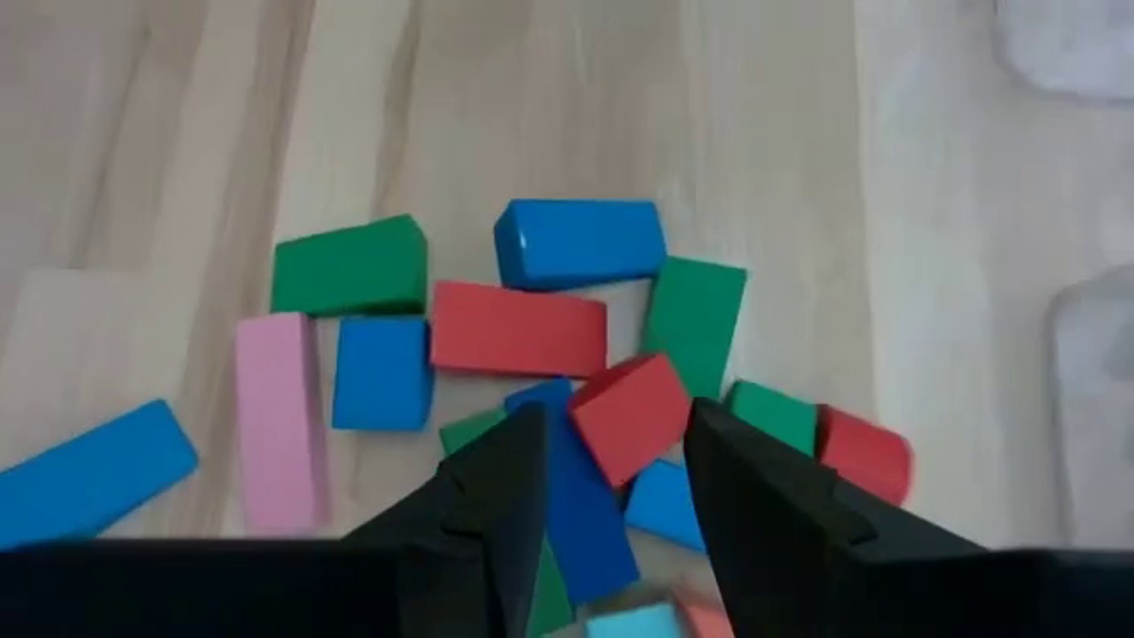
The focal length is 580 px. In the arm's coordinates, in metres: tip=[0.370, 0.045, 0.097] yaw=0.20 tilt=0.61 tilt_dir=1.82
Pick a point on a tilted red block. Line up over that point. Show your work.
Tilted red block: pixel (631, 417)
Spot straight below the gripper: (610, 440)
Offset right in the image ≈ 0.007 m
Offset up in the image ≈ 0.008 m
Image right, in the arm's axes = (cos(yaw), sin(yaw)) = (cos(0.20), sin(0.20)) = (0.980, 0.199)
Image up, in the arm's axes = (-sin(yaw), cos(yaw)) = (-0.199, 0.980)
Move = offset right * image right + offset up * image up = 0.007 * (0.980, 0.199) + 0.008 * (-0.199, 0.980) = (0.005, 0.009) m
Goal = tip + move = (0.370, 0.045) + (0.005, 0.009) = (0.375, 0.054) m
Length of the move = sqrt(0.005^2 + 0.009^2) = 0.010 m
Lined up before the move (within 0.02 m)? 0.010 < 0.02, so yes
